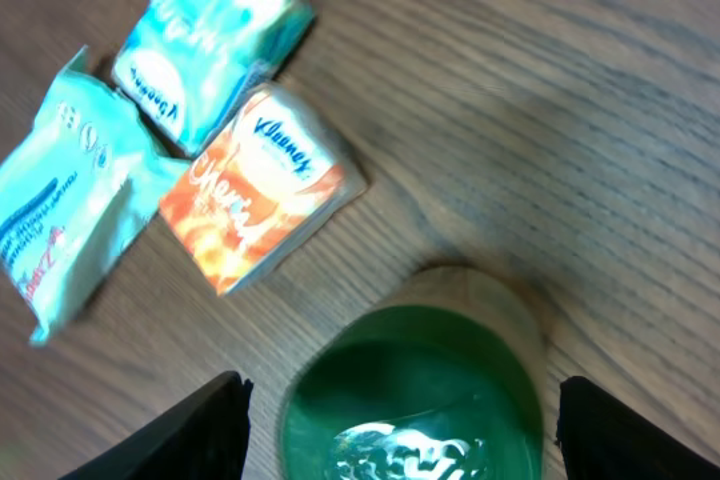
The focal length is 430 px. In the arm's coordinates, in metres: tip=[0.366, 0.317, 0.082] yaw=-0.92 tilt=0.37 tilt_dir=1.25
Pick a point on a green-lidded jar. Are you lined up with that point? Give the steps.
Green-lidded jar: pixel (411, 407)
Where the gripper would land: (413, 397)
Error right in the picture: about 0.002 m
Error up in the picture: about 0.002 m
Picture right, in the arm's axes = (cos(yaw), sin(yaw)) = (cos(-0.92), sin(-0.92)) = (0.606, -0.796)
Picture up, in the arm's axes = (-sin(yaw), cos(yaw)) = (0.796, 0.606)
Move = error right * picture right + error up * picture up = 0.002 * (0.606, -0.796) + 0.002 * (0.796, 0.606) = (0.003, 0.000) m
Target = tip + move = (0.366, 0.317) + (0.003, 0.000) = (0.369, 0.317) m
Distance to move = sqrt(0.003^2 + 0.000^2) = 0.003 m
Lined up (within 0.02 m)? 0.003 < 0.02, so yes
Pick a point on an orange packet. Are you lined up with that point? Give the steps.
Orange packet: pixel (272, 179)
Where the gripper would land: (413, 397)
Error right in the picture: about -0.066 m
Error up in the picture: about 0.047 m
Picture right, in the arm's axes = (cos(yaw), sin(yaw)) = (cos(-0.92), sin(-0.92)) = (0.606, -0.796)
Picture up, in the arm's axes = (-sin(yaw), cos(yaw)) = (0.796, 0.606)
Move = error right * picture right + error up * picture up = -0.066 * (0.606, -0.796) + 0.047 * (0.796, 0.606) = (-0.003, 0.081) m
Target = tip + move = (0.366, 0.317) + (-0.003, 0.081) = (0.363, 0.398) m
Distance to move = sqrt((-0.003)^2 + 0.081^2) = 0.081 m
Lined up (within 0.02 m)? 0.081 >= 0.02, so no
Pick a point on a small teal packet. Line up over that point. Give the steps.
Small teal packet: pixel (207, 47)
Where the gripper would land: (413, 397)
Error right in the picture: about -0.093 m
Error up in the picture: about 0.096 m
Picture right, in the arm's axes = (cos(yaw), sin(yaw)) = (cos(-0.92), sin(-0.92)) = (0.606, -0.796)
Picture up, in the arm's axes = (-sin(yaw), cos(yaw)) = (0.796, 0.606)
Move = error right * picture right + error up * picture up = -0.093 * (0.606, -0.796) + 0.096 * (0.796, 0.606) = (0.020, 0.132) m
Target = tip + move = (0.366, 0.317) + (0.020, 0.132) = (0.386, 0.449) m
Distance to move = sqrt(0.020^2 + 0.132^2) = 0.134 m
Already lined up (within 0.02 m)? 0.134 >= 0.02, so no
